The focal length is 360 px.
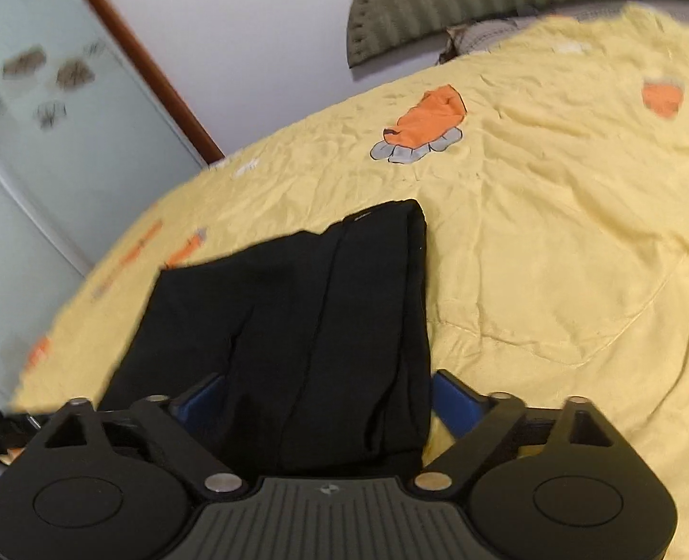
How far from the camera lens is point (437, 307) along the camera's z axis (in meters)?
0.17

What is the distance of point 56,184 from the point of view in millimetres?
826

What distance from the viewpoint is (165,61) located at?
1172 millimetres

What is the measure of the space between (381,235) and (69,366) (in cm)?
49.8

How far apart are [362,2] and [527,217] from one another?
115.0cm

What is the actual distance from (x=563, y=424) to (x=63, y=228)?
1207 mm

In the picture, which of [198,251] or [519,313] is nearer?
[519,313]

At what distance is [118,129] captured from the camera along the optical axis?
1072 mm

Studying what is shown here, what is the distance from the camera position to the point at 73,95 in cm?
88.5

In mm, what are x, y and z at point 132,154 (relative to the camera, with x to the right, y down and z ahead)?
(-798, -485, 1125)

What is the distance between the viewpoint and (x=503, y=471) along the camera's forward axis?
2.20 inches

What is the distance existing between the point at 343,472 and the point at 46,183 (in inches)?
47.37

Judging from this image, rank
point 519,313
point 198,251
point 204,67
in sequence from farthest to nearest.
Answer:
point 204,67
point 198,251
point 519,313

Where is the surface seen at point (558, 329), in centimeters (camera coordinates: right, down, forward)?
(9.1, 2.0, 13.2)

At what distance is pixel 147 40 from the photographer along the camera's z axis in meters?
1.10

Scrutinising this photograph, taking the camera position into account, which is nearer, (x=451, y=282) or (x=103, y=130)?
(x=451, y=282)

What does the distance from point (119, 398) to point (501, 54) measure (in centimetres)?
64.4

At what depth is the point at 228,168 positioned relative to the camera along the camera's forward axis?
68.4 centimetres

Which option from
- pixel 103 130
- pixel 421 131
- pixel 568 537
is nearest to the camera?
pixel 568 537

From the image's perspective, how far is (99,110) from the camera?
3.258 ft

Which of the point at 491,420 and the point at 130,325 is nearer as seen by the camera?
the point at 491,420

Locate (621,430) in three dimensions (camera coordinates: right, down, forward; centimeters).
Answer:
(9.8, 5.1, 8.8)

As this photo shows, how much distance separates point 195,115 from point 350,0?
32.70 inches
